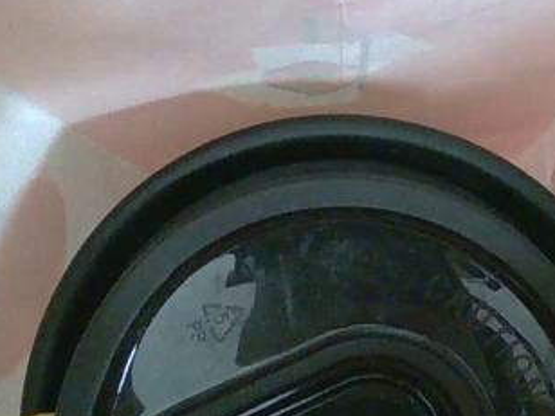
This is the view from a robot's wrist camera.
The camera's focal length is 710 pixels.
real distance the takeout coffee at (x=337, y=391) to the point at (x=350, y=247): 1.8 centimeters
the takeout coffee at (x=337, y=391) distance from viewpoint: 8.8 centimeters
range the point at (x=451, y=409) to the point at (x=501, y=260): 2.0 centimeters
Euclidean distance the point at (x=128, y=301) to the point at (x=424, y=361): 3.7 centimeters
